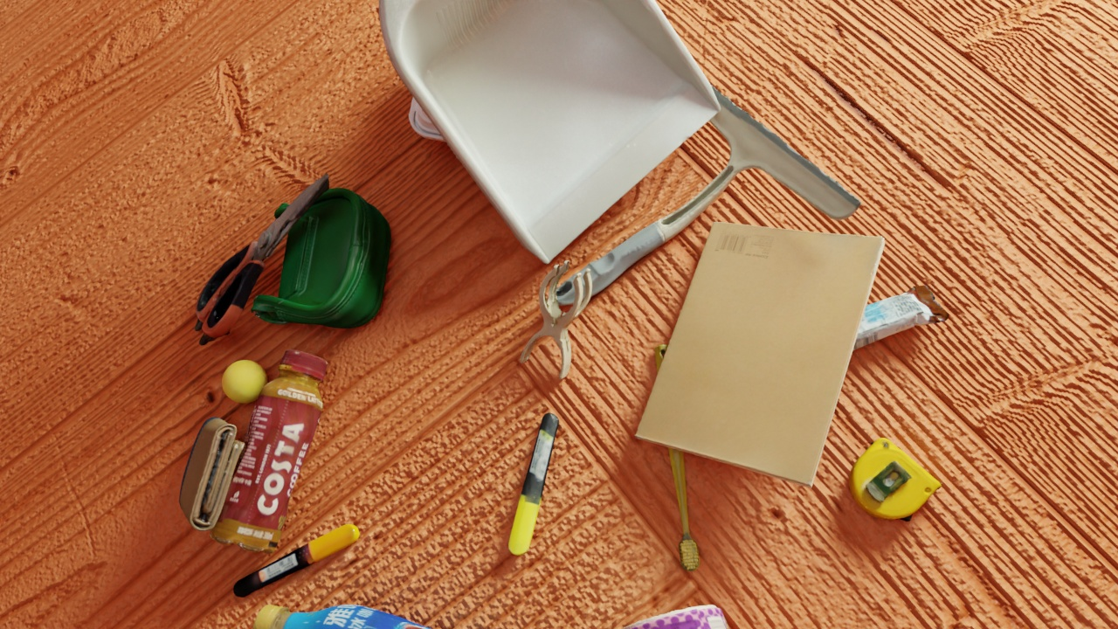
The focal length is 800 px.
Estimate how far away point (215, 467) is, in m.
0.68
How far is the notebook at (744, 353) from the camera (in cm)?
65.7
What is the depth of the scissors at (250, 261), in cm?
73.7
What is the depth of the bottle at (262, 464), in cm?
71.4
